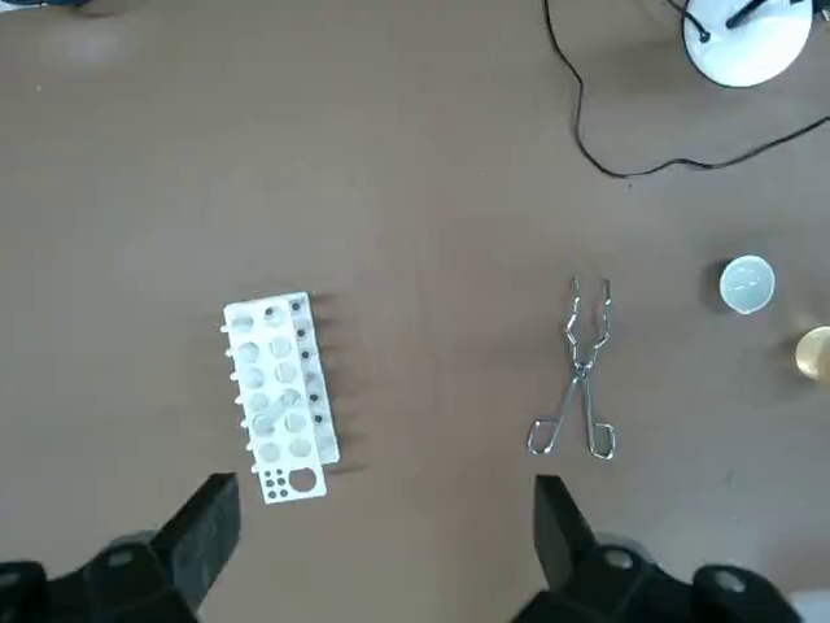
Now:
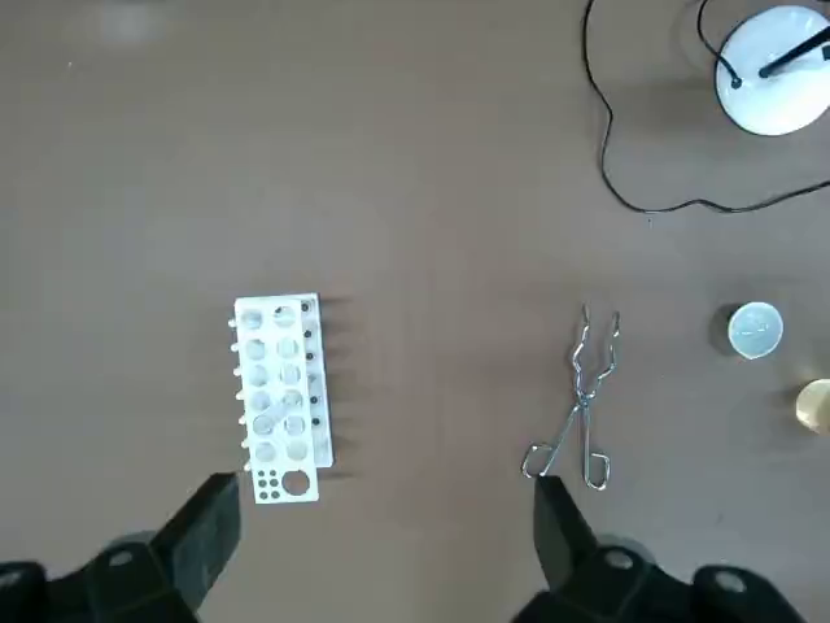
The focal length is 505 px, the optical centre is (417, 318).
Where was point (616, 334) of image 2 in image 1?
[608, 302]
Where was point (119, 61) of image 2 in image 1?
[86, 80]
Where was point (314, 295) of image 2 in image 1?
[304, 293]
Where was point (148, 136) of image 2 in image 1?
[123, 152]
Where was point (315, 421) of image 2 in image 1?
[317, 418]
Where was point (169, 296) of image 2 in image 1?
[160, 309]
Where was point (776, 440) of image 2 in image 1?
[778, 393]
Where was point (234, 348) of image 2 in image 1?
[228, 353]
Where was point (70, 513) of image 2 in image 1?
[88, 531]
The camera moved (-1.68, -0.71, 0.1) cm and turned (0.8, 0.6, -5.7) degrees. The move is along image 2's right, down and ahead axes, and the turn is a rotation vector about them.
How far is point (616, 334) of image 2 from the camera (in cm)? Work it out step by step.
Match in image 1: (608, 302)
Lens distortion: small
Without the rotation = (608, 302) rotated by (-0.8, -0.6, 5.7) degrees = (602, 328)
Disparity in x = 602 − 616 = -14 px
Pixels from centre = 602 − 417 = 185 px
Depth = (focal length × move right − pixels from centre × move ahead) / disparity = (505 × (-1.68) − 185 × 0.1) / (-14) = (-848.4 − 18.5) / (-14) = -866.9 / (-14) = 61.9 cm
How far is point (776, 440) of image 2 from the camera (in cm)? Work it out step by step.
Match in image 1: (778, 393)
Lens distortion: small
Without the rotation = (778, 393) rotated by (-0.8, -0.6, 5.7) degrees = (762, 435)
Disparity in x = 762 − 776 = -14 px
Pixels from centre = 762 − 417 = 345 px
Depth = (focal length × move right − pixels from centre × move ahead) / disparity = (505 × (-1.68) − 345 × 0.1) / (-14) = (-848.4 − 34.5) / (-14) = -882.9 / (-14) = 63.1 cm
